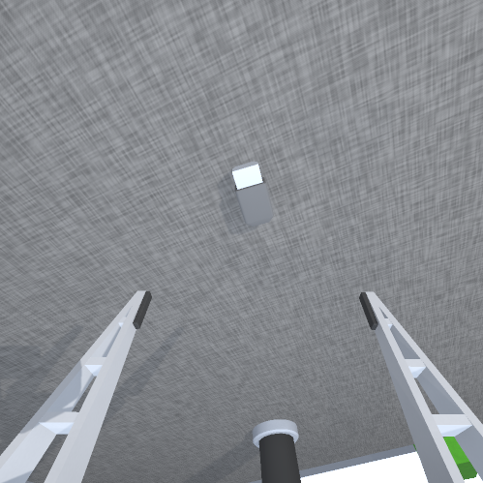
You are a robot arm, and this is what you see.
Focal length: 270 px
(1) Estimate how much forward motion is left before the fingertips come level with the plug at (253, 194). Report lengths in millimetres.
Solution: 110mm
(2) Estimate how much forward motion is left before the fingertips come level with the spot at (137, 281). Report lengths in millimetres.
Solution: 107mm
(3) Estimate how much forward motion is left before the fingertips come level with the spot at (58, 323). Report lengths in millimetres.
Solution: 93mm
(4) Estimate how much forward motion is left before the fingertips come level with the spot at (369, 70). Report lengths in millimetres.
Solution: 141mm
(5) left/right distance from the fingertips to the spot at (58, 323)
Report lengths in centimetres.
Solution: Left: 23.0cm
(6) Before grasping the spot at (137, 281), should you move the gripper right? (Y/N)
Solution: N
